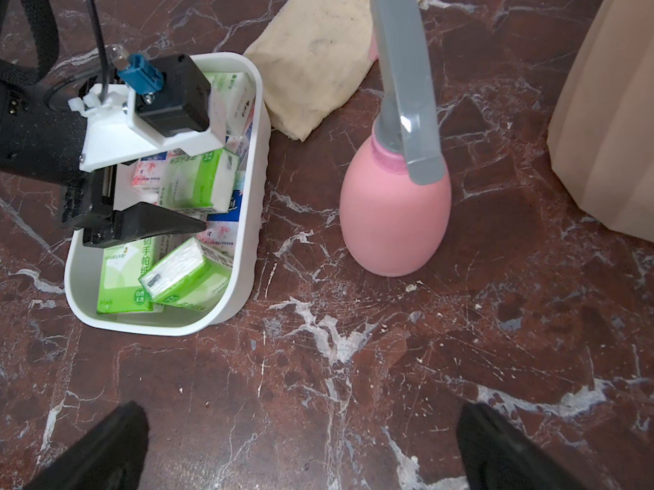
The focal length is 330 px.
[request] If the pocket tissues must leave the photo by the nearest side, which way does it travel, right or left?
[reply] Left
[request] Horizontally in the camera view, the space between the pocket tissues and the glove lies on which side of the glove, left or right?
[reply] Left
